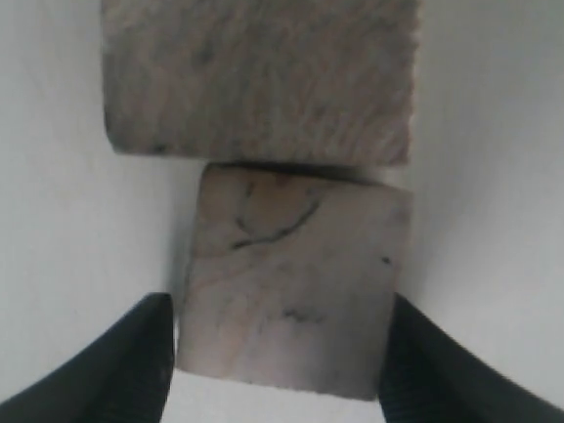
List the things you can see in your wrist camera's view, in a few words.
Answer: Two brownish-grey blocks, two dark gripper fingertips, a pale surface
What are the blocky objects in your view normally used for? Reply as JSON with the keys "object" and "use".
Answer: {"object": "block", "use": "stacking or building"}
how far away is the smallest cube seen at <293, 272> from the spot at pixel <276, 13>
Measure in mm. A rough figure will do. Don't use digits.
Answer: forty-three millimetres
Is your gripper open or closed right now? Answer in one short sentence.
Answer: Your gripper is open, with its two fingers apart on either side of a block.
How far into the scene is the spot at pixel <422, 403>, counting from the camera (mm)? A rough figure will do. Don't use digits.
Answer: ninety-one millimetres
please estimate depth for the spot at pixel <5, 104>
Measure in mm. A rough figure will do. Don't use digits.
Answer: one hundred twenty-nine millimetres
